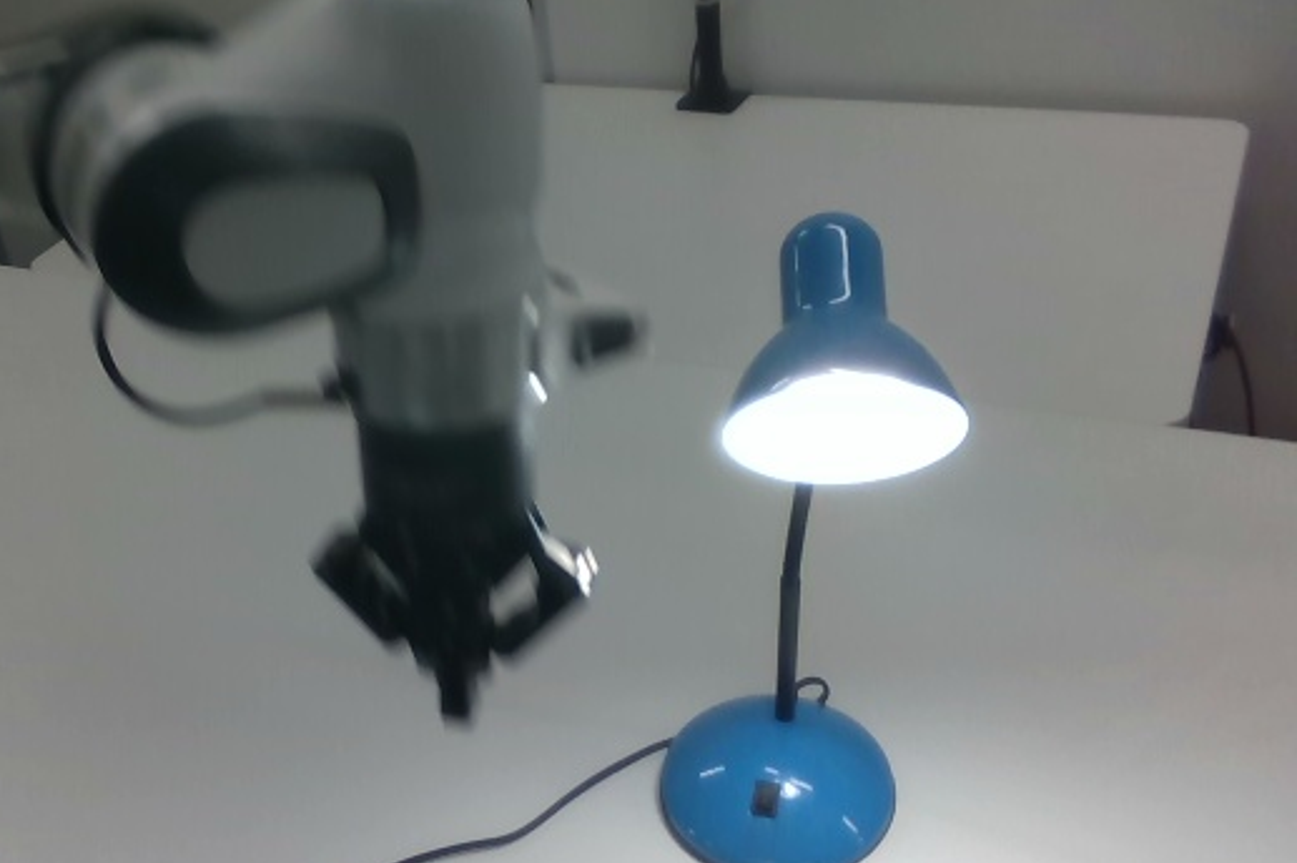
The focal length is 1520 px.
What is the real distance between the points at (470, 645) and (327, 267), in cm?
22.4
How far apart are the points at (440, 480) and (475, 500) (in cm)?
1.7
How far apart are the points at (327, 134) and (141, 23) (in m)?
0.116
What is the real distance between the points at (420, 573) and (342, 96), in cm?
22.5
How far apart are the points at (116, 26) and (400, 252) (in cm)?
14.5
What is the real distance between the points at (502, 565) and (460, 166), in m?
0.190
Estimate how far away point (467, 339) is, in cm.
57.6
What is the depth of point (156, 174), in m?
0.495
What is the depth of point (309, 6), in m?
0.519
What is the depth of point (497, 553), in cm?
65.2
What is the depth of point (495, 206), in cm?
56.0
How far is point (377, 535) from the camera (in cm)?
66.3
